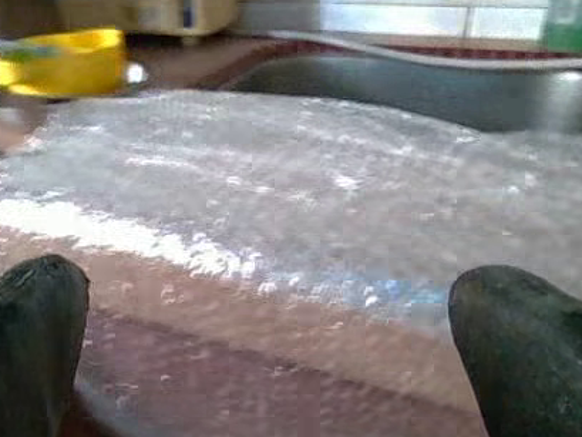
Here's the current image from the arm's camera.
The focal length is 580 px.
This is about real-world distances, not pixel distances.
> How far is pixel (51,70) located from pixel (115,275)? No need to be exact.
0.23 m
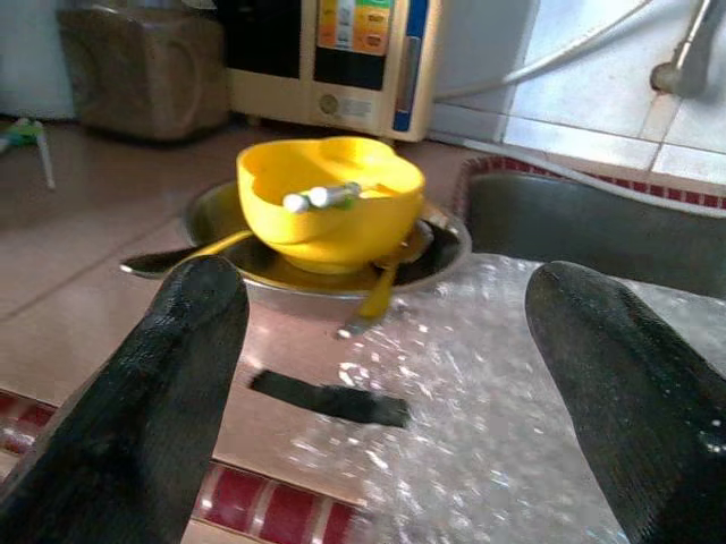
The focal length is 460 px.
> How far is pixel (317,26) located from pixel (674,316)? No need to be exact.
0.39 m
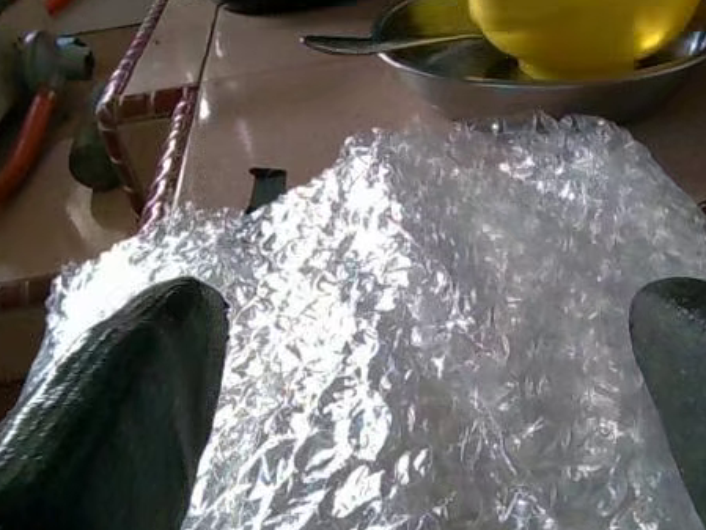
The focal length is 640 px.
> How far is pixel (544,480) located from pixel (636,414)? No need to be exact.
0.02 m
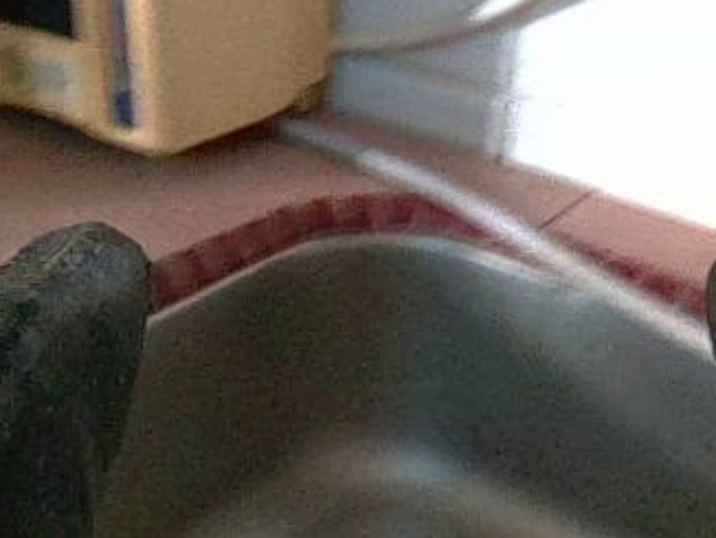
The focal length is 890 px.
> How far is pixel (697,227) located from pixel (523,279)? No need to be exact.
0.10 m
